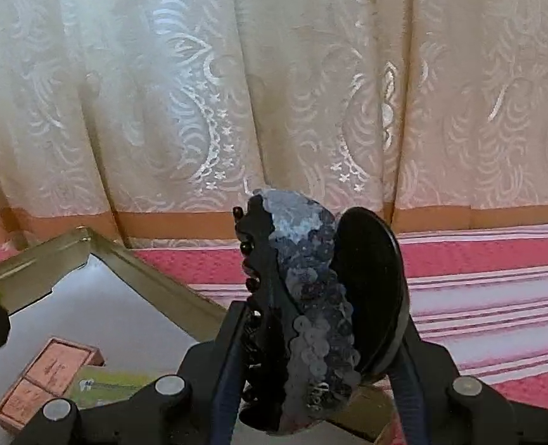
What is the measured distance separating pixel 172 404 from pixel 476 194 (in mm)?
358

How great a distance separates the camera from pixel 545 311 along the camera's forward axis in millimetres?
239

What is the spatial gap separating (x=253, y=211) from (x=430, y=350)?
0.203ft

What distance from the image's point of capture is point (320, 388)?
0.092m

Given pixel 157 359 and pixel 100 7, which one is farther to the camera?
pixel 100 7

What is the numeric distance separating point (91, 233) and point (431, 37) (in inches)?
12.52

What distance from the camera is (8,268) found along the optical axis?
0.857 ft

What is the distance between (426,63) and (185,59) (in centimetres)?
19.2

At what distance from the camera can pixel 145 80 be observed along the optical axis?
0.301m

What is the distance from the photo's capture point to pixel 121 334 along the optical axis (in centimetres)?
24.7

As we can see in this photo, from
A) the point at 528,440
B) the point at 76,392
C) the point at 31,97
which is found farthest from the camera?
the point at 31,97

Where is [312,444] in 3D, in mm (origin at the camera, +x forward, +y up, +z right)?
(167, -108, 16)

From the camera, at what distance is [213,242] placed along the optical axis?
374 mm

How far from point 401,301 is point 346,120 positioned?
24.8cm

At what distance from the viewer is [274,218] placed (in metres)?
0.108

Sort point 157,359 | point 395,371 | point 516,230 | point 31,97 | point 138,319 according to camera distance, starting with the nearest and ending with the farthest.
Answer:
1. point 395,371
2. point 157,359
3. point 138,319
4. point 31,97
5. point 516,230

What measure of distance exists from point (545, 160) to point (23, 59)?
20.10 inches

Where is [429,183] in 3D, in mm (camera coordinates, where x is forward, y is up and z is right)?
(337, 36, 142)

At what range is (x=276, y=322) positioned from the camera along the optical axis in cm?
9.8

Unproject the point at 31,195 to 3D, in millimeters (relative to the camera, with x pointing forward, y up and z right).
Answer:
(354, 26, -257)

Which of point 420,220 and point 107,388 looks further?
point 420,220

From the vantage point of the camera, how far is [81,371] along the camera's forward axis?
0.606 feet

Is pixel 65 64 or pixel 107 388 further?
pixel 65 64
